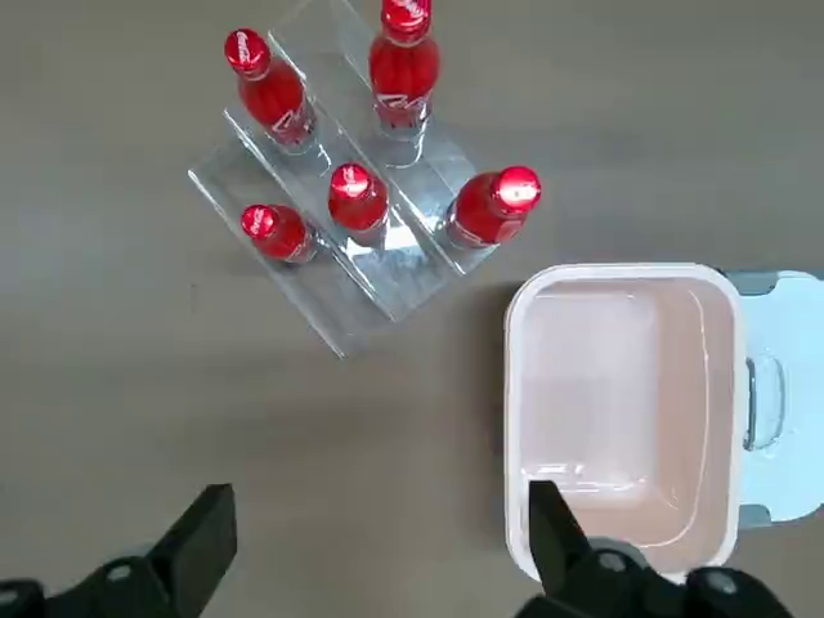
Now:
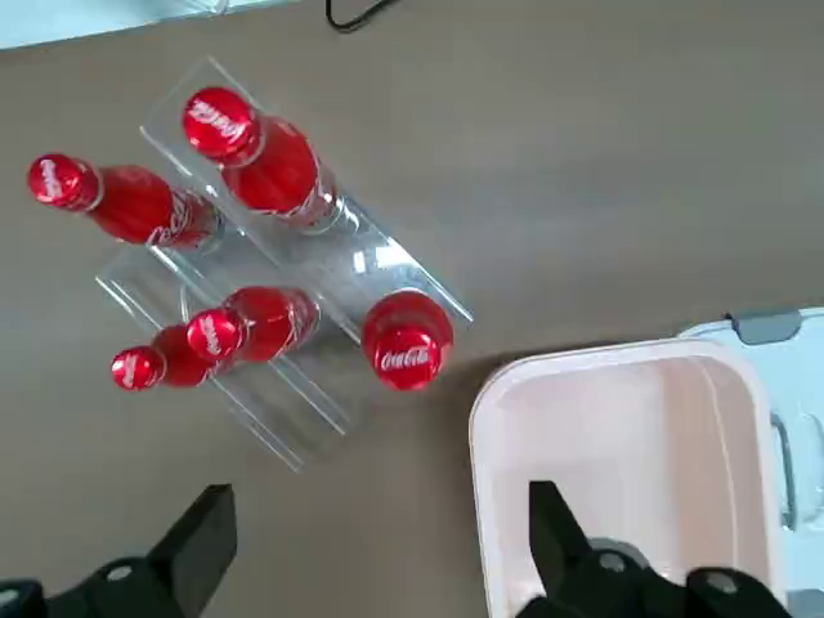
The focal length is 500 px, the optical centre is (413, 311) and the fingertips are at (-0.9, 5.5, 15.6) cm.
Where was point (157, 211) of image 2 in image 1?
[293, 98]
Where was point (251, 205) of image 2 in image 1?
[388, 89]
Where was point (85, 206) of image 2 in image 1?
[255, 76]
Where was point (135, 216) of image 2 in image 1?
[276, 98]
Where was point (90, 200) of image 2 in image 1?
[260, 72]
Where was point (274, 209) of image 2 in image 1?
[405, 95]
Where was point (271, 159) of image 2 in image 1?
[418, 50]
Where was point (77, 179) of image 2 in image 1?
[262, 51]
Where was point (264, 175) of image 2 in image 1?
[408, 62]
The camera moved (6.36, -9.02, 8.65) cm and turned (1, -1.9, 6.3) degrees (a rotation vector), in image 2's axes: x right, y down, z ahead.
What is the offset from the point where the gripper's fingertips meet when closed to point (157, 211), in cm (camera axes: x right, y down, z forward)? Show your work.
Match in image 1: (293, 98)
Lens distortion: small
With the camera's turn undone = (293, 98) rotated by (-1, 1.9, -6.3) degrees = (289, 123)
Parallax in x = 289 − 157 = 132 px
Pixels from centre = 289 − 413 = -124 px
Depth = (focal length × move right − pixels from centre × move ahead) ÷ parallax = (500 × 6.36 − (-124) × 8.65) ÷ 132 = (3180 − (-1072.6)) ÷ 132 = 4252.6 ÷ 132 = 32.2 cm
Right of the camera = (x − centre x) × depth ÷ focal length = (157 − 413) × 32.2 ÷ 500 = -16.5 cm
Down from the camera = (y − centre y) × depth ÷ focal length = (211 − 311) × 32.2 ÷ 500 = -6.4 cm
Offset = (right, down, depth) − fingertips = (-16.5, -6.4, 32.2) − (-0.9, 5.5, 15.6) = (-15.6, -11.9, 16.6) cm
Would closing now pinch that exact spot? no
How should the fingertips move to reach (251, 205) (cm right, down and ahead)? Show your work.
Match in image 1: (388, 89)
Lens distortion: small
With the camera's turn undone = (388, 89) rotated by (-1, 1.9, -6.3) degrees = (381, 103)
Parallax in x = 381 − 251 = 130 px
Pixels from centre = 381 − 413 = -32 px
Depth = (focal length × move right − pixels from centre × move ahead) ÷ parallax = (500 × 6.36 − (-32) × 8.65) ÷ 130 = (3180 − (-276.8)) ÷ 130 = 3456.8 ÷ 130 = 26.6 cm
Right of the camera = (x − centre x) × depth ÷ focal length = (251 − 413) × 26.6 ÷ 500 = -8.6 cm
Down from the camera = (y − centre y) × depth ÷ focal length = (205 − 311) × 26.6 ÷ 500 = -5.6 cm
Offset = (right, down, depth) − fingertips = (-8.6, -5.6, 26.6) − (-0.9, 5.5, 15.6) = (-7.7, -11.1, 11.0) cm
Would closing now pinch that exact spot? no
